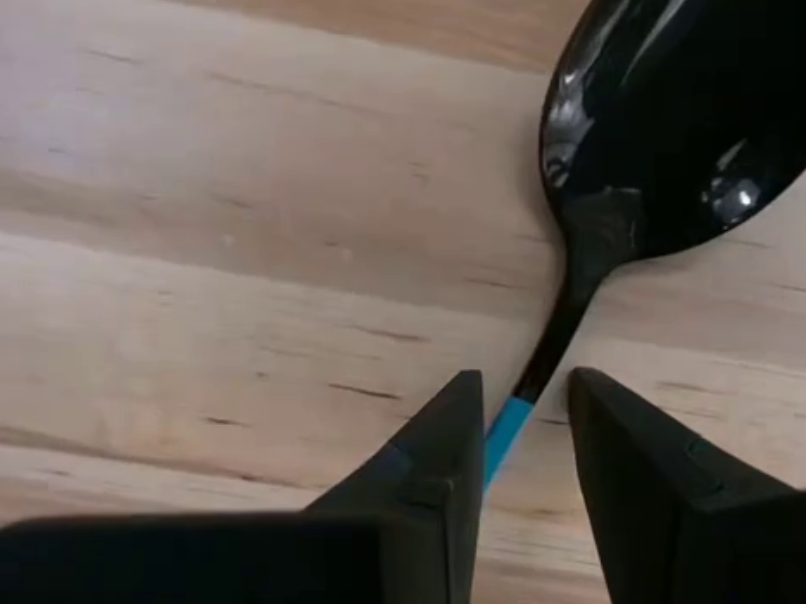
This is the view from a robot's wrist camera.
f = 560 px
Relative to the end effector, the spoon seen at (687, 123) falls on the right.
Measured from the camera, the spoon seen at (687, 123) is 0.08m away.
